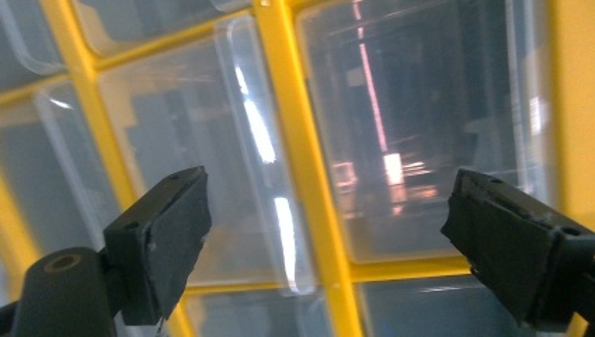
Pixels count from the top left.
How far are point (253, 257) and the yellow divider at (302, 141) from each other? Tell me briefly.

It comes to 6.3 cm.

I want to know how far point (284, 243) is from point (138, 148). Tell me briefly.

8.4 cm

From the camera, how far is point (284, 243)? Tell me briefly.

Close to 13.3 cm.

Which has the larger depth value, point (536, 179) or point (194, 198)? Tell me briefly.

Point (536, 179) is deeper.

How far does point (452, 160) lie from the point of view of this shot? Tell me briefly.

Roughly 12.1 cm from the viewpoint.

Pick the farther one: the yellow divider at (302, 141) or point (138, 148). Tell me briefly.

Point (138, 148) is further.

